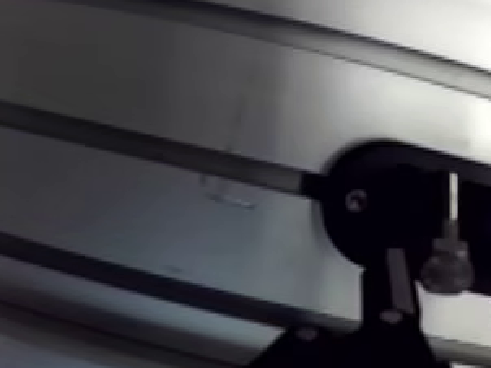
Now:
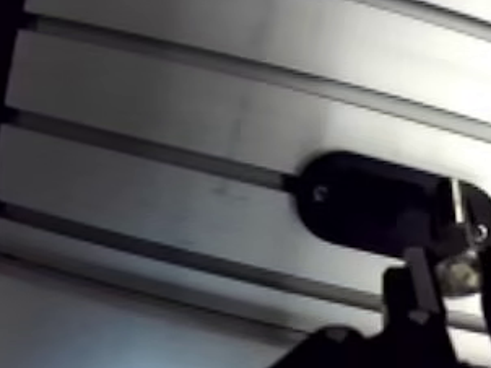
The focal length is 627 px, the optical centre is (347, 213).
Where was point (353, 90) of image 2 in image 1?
[400, 54]
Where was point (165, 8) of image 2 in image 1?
out of view
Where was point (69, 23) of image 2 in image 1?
out of view
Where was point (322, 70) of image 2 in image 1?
[359, 27]
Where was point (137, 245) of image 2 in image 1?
[107, 270]
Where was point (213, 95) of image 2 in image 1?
[205, 62]
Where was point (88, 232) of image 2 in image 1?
[43, 252]
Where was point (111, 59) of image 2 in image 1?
[66, 17]
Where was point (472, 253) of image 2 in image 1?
moved
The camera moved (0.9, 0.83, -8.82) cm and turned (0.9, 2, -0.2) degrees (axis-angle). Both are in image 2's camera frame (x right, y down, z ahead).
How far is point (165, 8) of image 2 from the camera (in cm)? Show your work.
Match in image 1: out of view, so can't triangulate
Depth by eye ≈ 28.4 cm
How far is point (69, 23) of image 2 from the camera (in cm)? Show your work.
Match in image 1: out of view, so can't triangulate
Depth by eye ≈ 28.5 cm
